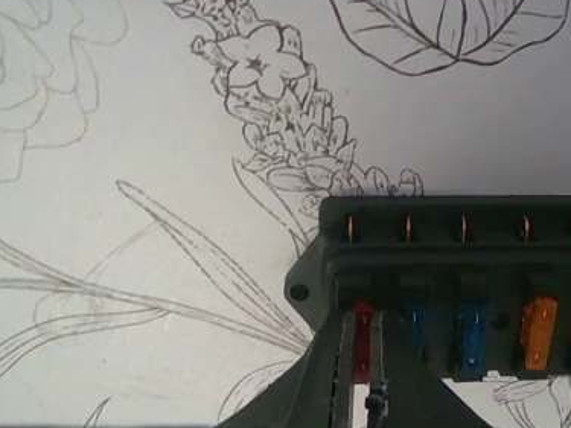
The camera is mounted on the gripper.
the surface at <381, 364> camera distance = 0.101 meters
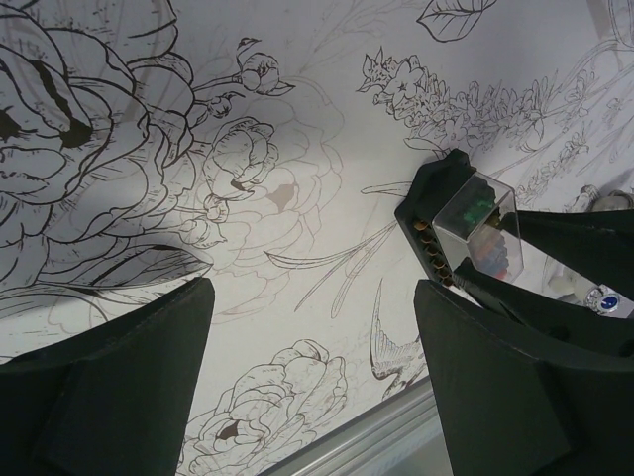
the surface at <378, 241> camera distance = 0.220 meters
